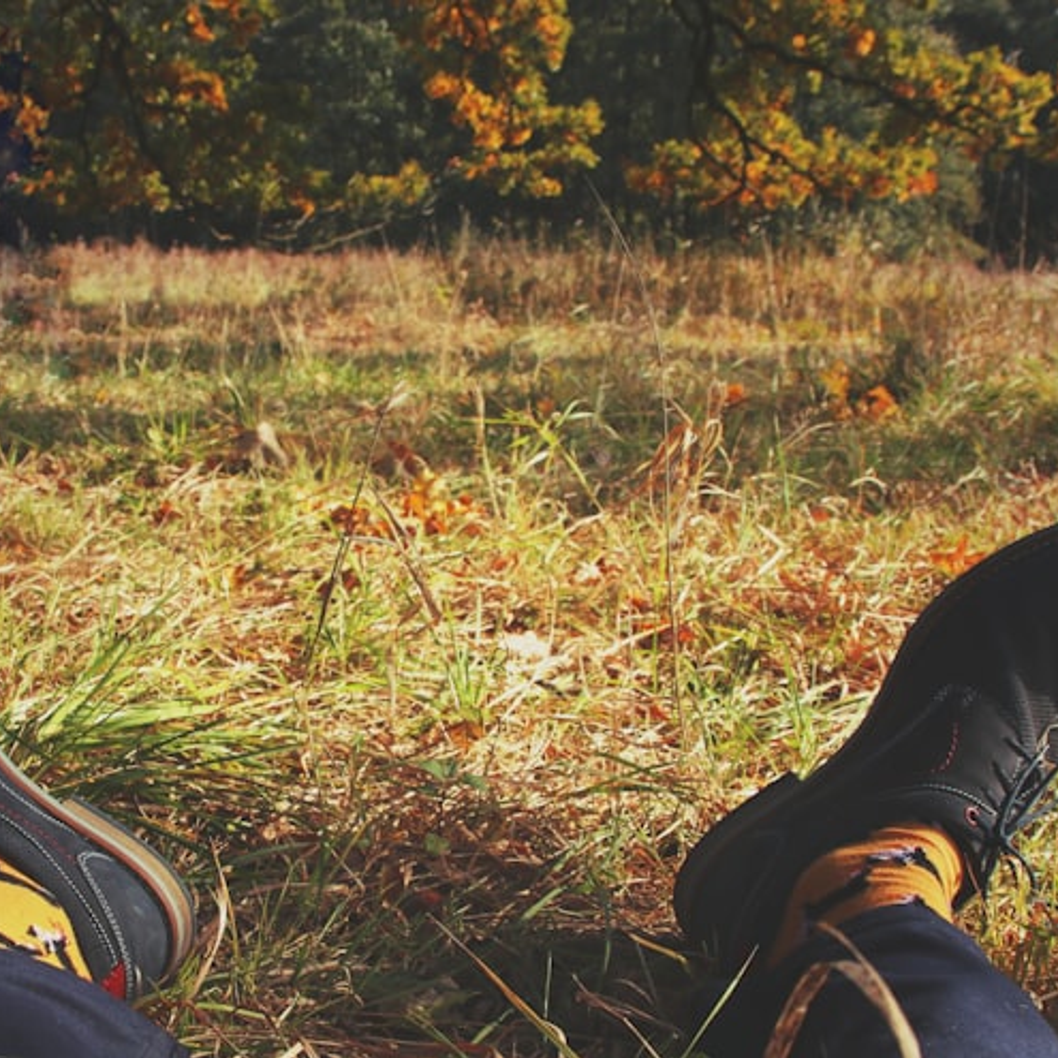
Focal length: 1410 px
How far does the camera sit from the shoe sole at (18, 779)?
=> 64.1 cm
